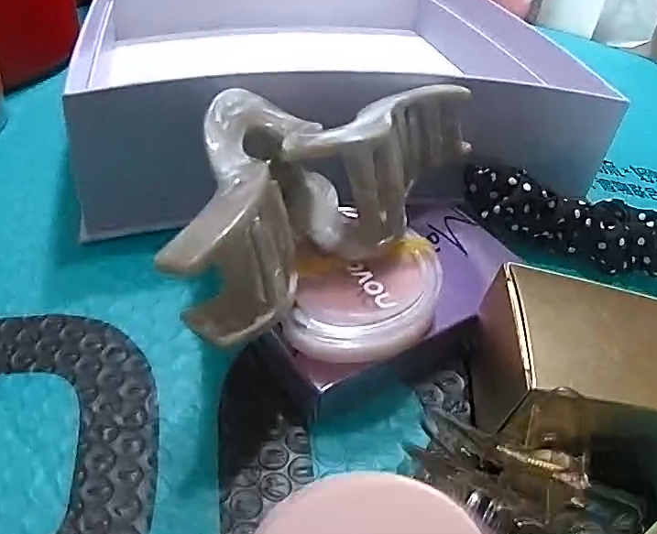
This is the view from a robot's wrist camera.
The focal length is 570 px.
Operator: Seen from the camera, which is farther off, the surface at <292, 57> or the surface at <160, 483>? Reply in plain English.
Robot: Of the surface at <292, 57> and the surface at <160, 483>, the more remote from the camera is the surface at <292, 57>.
Operator: Is the surface at <593, 154> nearer to the camera than the surface at <189, 242>, or the other way round? Reply in plain English.
Robot: The surface at <189, 242> and the surface at <593, 154> differ in depth, and the closer of them is the surface at <189, 242>.
Operator: Camera-to-surface at <520, 235> range? (in mm) Reply in plain English.
Robot: From the viewpoint of this photo, the surface at <520, 235> is 214 mm away.
Operator: how far away is the surface at <550, 409> from the camera in this shot
(in mm) Reply in plain English.
Robot: The scene depth at the surface at <550, 409> is 115 mm.
Operator: What's the depth to the surface at <76, 509>? (in mm) Reply in plain English.
Robot: The distance between the camera and the surface at <76, 509> comes out to 118 mm.
